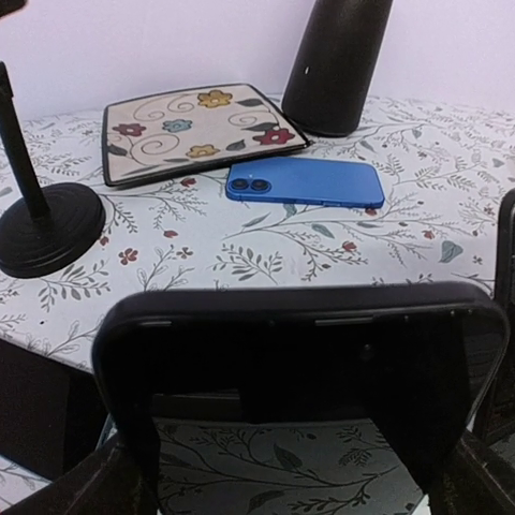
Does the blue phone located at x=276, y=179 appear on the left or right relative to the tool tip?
The blue phone located at x=276, y=179? left.
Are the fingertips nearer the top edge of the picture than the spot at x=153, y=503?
Yes.
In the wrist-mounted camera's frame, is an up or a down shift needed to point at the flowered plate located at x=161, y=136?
In the picture, up.
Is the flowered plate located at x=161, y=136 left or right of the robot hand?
For the flowered plate located at x=161, y=136, it's left.
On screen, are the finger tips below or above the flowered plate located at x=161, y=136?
The finger tips appear below the flowered plate located at x=161, y=136 in the frame.
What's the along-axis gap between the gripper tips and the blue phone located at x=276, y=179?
10.7 in from the fingertips.
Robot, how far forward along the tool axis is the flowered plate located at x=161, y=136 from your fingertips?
Roughly 13.4 in.
